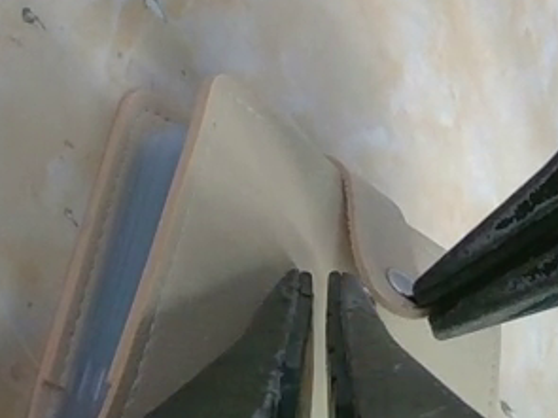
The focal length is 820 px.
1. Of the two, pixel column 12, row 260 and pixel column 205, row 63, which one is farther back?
Pixel column 205, row 63 is further.
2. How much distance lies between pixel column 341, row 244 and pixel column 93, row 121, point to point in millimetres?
The distance is about 53 millimetres.
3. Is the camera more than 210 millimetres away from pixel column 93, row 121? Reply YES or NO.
NO
